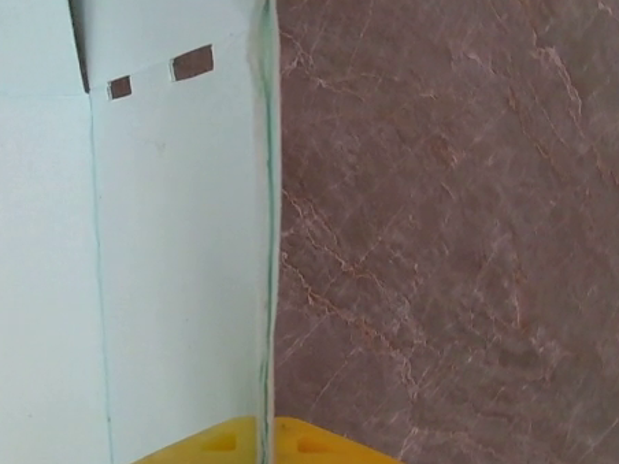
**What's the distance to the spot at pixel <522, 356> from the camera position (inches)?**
About 11 in

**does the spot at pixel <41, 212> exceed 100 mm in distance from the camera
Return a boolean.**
True

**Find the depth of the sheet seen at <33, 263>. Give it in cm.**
About 17 cm

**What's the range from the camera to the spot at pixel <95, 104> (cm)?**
About 16 cm

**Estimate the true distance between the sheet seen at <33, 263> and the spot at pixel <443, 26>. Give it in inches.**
About 7 in

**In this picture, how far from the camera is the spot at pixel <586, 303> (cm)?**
About 28 cm

